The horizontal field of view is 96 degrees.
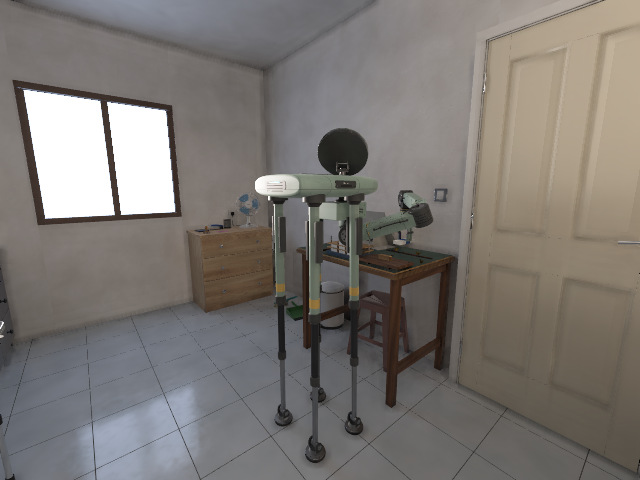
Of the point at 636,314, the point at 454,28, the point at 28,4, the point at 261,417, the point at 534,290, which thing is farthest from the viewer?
the point at 28,4

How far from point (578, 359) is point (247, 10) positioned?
121.38 inches

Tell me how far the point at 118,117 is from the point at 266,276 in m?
2.07

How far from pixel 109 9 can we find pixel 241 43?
102.6cm

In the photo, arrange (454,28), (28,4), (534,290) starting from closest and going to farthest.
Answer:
(534,290), (454,28), (28,4)

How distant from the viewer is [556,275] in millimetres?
1410

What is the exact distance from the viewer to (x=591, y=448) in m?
1.38

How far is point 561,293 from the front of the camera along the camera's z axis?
55.29 inches

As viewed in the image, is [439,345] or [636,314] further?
[439,345]

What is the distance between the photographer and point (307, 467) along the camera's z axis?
4.296 ft

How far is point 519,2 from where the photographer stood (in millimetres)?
1484

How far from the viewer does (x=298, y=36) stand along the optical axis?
8.671 feet

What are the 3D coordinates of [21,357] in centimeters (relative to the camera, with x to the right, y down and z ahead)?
(-223.4, 87.9, 217.3)

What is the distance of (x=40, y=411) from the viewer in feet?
5.40

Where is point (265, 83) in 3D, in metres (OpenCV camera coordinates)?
(-0.640, -1.837, 3.410)

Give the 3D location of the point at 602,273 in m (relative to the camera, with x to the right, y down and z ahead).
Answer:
(1.248, 0.148, 1.283)

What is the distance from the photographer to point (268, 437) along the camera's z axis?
1469 millimetres

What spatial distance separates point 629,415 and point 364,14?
2855 mm

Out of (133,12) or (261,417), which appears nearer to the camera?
(261,417)

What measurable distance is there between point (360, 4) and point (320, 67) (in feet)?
1.96

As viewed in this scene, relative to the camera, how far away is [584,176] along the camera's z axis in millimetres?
1300

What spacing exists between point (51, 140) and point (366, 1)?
2737mm

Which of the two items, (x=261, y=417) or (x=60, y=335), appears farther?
(x=60, y=335)
